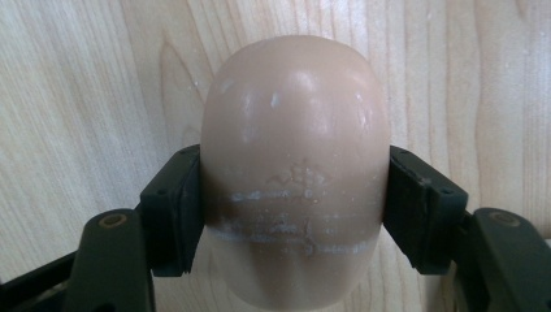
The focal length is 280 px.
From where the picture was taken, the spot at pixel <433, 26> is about 4.0 inches away.
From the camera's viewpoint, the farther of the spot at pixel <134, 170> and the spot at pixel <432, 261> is the spot at pixel <134, 170>.
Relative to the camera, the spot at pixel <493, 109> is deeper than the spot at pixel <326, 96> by 1.5 inches.
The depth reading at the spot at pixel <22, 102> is 4.0 inches.
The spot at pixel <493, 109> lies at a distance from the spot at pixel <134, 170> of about 5.6 inches.
